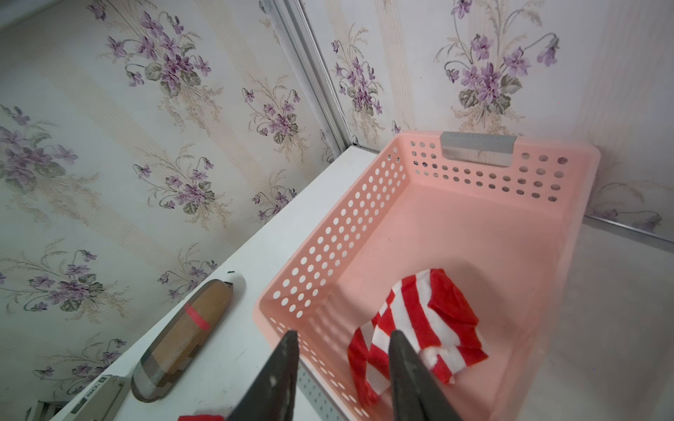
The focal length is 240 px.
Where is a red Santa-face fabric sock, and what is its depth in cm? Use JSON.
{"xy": [424, 309], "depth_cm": 20.4}
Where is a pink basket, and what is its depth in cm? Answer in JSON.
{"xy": [488, 222], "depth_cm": 28.7}
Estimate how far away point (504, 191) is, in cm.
28.6
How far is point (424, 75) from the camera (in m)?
0.328
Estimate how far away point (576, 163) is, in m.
0.217
